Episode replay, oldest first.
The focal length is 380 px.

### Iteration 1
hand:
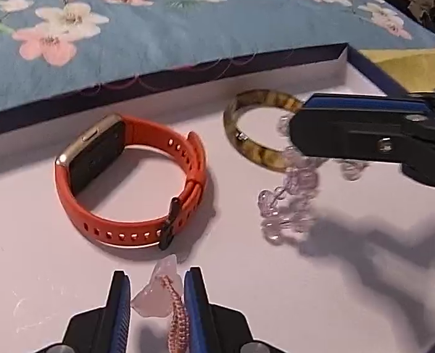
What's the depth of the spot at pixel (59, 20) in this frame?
~41.2 centimetres

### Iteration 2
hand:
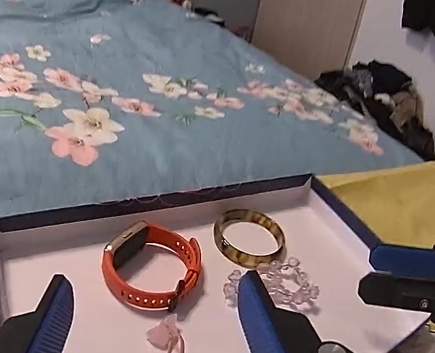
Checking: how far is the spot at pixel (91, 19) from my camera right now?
~118.2 centimetres
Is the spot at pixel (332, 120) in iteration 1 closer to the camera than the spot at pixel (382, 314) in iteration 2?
yep

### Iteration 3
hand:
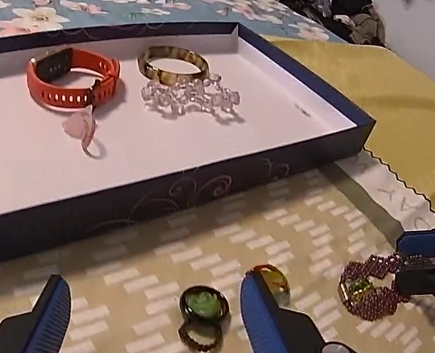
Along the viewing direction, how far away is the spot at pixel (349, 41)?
~152.6 centimetres
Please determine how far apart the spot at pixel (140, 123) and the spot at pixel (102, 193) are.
~10.4 centimetres
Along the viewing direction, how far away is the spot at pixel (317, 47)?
~46.0 centimetres
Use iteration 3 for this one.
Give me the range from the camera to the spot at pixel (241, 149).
~25.8 centimetres
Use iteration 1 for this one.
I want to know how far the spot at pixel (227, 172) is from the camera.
~19.7 centimetres
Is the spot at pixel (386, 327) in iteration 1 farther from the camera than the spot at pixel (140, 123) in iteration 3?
nope
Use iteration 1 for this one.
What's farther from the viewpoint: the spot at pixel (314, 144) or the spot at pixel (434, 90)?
the spot at pixel (434, 90)
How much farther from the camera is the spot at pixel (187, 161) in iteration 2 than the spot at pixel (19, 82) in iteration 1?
20.4 centimetres
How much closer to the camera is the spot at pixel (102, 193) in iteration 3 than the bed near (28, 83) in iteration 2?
42.4 centimetres
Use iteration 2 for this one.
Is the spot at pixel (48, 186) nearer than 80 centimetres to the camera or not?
yep
